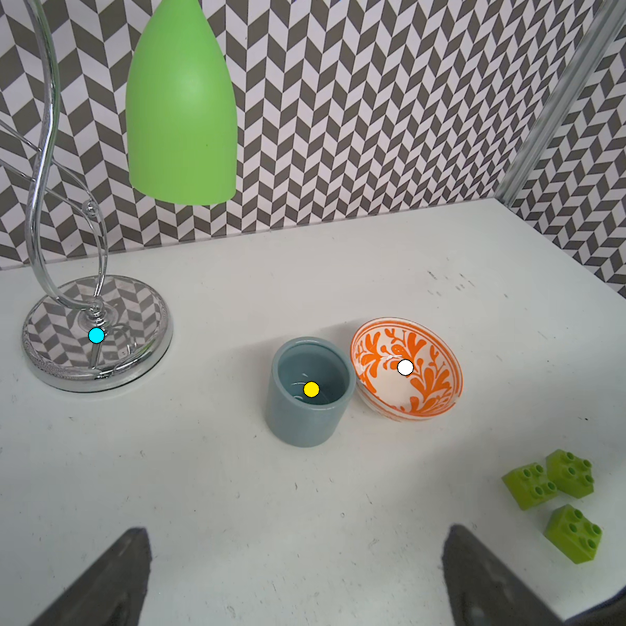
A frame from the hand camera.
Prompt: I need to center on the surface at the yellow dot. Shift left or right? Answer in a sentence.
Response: To bring the tool in line with the surface at the yellow dot, nudge it right.

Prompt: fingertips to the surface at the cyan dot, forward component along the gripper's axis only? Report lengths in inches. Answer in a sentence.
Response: In the pointing direction, the distance still to close between the jaws and the surface at the cyan dot is 10.5 inches.

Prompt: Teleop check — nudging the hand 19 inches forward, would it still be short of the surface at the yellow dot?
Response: no

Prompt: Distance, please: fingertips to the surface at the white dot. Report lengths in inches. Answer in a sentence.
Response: The surface at the white dot sits 13.1 inches from the gripper's fingertips.

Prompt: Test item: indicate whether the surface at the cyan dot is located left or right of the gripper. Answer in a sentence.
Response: The side of the gripper that the surface at the cyan dot is on is the left.

